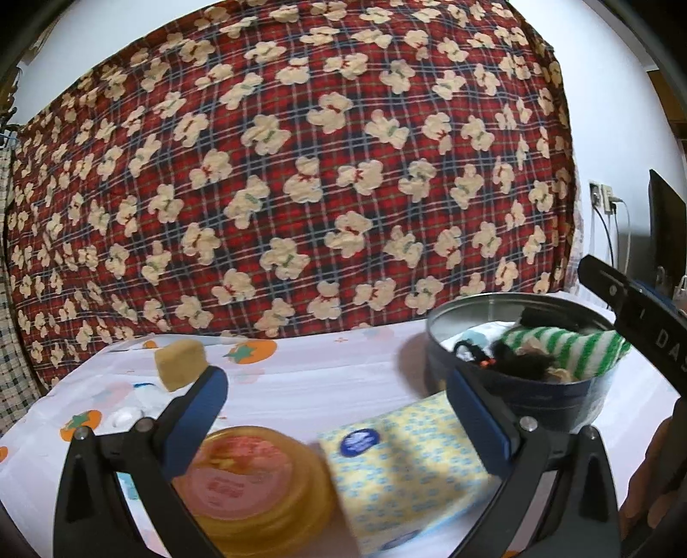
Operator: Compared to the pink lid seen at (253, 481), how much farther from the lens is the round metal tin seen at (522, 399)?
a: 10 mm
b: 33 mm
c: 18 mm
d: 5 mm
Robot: b
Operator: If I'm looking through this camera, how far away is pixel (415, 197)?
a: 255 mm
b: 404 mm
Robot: b
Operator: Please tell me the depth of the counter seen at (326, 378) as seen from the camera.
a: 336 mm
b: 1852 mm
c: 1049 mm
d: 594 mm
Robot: a
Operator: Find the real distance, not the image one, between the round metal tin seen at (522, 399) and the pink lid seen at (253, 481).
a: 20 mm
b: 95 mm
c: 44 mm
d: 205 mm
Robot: d
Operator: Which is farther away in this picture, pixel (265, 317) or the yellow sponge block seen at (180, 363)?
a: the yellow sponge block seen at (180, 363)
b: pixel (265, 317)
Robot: b
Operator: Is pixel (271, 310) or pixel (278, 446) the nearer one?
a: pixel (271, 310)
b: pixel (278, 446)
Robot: b
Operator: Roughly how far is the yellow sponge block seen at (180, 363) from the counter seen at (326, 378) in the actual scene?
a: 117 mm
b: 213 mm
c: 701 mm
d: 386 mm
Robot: b
